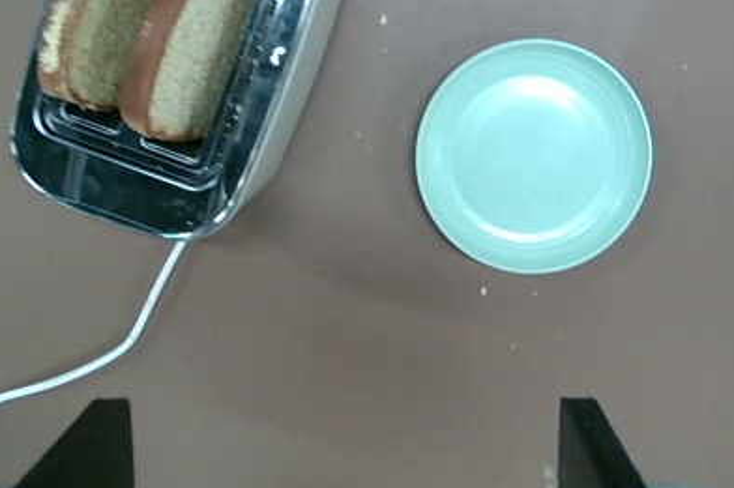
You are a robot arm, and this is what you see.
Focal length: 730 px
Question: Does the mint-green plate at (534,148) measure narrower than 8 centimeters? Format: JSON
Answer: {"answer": false}

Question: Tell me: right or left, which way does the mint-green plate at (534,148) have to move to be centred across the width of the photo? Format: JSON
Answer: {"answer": "left"}

